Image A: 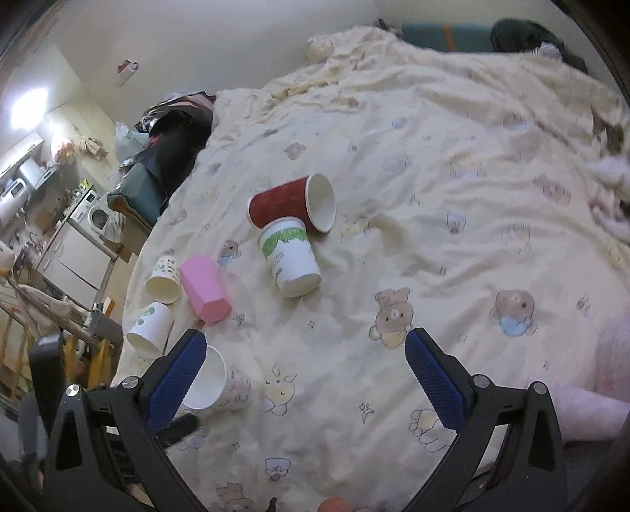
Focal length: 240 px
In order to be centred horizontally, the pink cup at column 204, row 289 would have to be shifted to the right.
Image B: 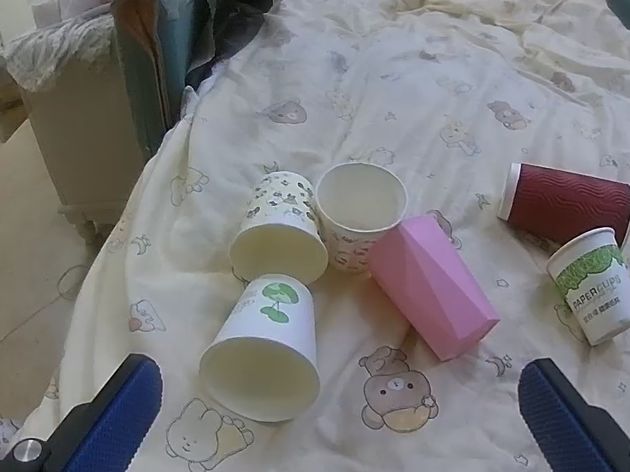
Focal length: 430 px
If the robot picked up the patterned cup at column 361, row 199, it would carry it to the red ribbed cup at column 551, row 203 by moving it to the right in the frame.
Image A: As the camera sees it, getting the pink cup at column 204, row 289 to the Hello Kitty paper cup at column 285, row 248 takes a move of 121 mm right, 55 mm up and 36 mm back.
